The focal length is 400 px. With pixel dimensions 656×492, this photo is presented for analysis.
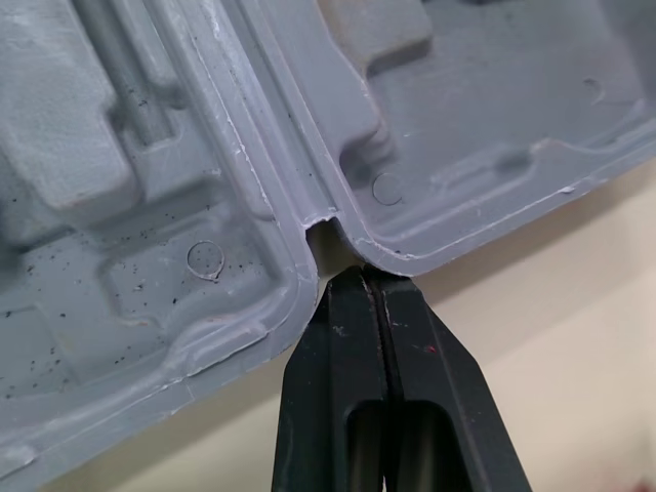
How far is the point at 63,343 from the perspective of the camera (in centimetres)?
8.8

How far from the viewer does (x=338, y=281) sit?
3.34 inches

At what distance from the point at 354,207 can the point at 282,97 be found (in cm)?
2.7

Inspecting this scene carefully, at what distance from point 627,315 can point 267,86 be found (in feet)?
0.391

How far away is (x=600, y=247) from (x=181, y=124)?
0.116 meters

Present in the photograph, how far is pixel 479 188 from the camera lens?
0.335ft

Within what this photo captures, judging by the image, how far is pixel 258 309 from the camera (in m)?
0.080

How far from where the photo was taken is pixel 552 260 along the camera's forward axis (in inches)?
4.35

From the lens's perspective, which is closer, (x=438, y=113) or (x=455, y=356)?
(x=455, y=356)

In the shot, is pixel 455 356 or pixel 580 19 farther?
pixel 580 19

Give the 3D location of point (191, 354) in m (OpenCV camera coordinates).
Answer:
(-0.026, 0.020, 0.076)

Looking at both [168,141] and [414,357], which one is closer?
[414,357]

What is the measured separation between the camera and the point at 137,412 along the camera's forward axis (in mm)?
73

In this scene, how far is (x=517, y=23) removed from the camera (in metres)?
0.116

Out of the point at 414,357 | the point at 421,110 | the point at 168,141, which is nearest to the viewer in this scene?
the point at 414,357

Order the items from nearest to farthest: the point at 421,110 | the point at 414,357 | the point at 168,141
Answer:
the point at 414,357 → the point at 168,141 → the point at 421,110

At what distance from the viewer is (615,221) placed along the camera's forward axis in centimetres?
11.5

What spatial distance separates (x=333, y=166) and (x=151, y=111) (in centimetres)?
4.2

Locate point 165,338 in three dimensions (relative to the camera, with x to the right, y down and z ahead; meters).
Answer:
(-0.037, 0.020, 0.090)

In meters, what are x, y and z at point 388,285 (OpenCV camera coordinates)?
(0.012, 0.008, 0.081)

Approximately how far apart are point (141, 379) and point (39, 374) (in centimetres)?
2.8

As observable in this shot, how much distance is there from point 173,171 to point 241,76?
25 millimetres

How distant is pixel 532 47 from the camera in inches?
4.65
